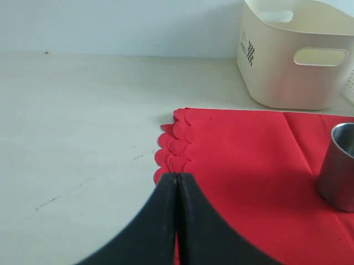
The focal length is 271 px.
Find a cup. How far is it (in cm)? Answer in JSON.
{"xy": [338, 166], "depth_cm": 28.1}
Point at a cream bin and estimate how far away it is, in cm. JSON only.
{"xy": [293, 55], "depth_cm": 42.4}
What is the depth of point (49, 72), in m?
0.575
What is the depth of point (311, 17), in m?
0.602
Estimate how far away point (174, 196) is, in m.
0.094
